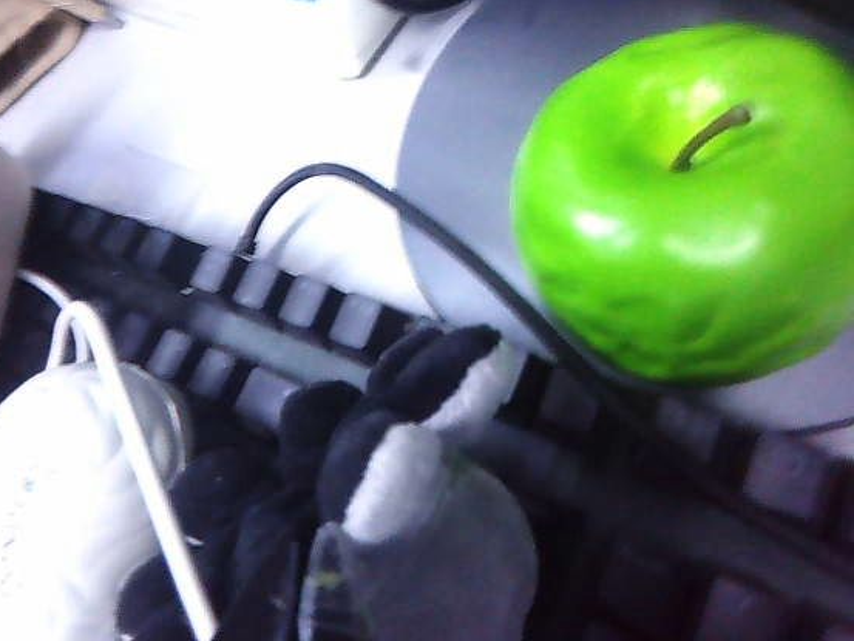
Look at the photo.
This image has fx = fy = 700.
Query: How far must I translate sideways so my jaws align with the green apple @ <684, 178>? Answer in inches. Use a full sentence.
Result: Relative to the jaws, the side-to-side position of the green apple @ <684, 178> is 2.7 inches right.
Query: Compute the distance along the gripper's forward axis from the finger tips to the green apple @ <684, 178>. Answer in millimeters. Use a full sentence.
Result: The along-axis distance from the fingertips to the green apple @ <684, 178> works out to 66 millimeters.
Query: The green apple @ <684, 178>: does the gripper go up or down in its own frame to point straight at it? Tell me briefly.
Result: Go up.
